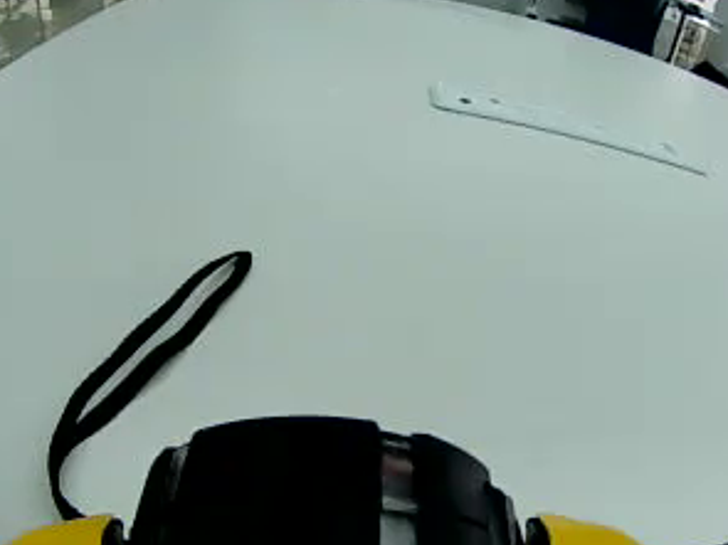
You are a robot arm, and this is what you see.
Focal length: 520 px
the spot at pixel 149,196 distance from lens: 0.27 metres.
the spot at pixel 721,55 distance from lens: 1.61 metres.
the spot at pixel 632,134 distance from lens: 0.48 metres.
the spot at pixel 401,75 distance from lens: 0.48 metres.
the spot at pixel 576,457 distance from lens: 0.18 metres.
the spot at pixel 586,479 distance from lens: 0.18 metres.
